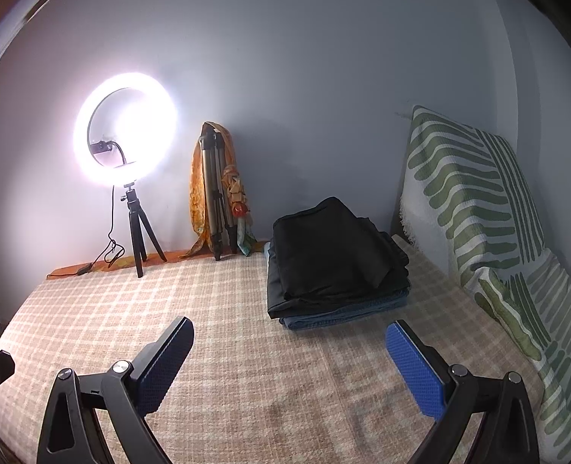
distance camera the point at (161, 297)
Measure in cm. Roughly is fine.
41 cm
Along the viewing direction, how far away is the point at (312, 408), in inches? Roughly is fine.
9 in
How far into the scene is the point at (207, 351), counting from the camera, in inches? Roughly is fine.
11 in
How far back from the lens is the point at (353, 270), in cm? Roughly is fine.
35 cm
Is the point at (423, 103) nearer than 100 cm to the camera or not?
yep
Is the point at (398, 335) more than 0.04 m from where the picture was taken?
yep
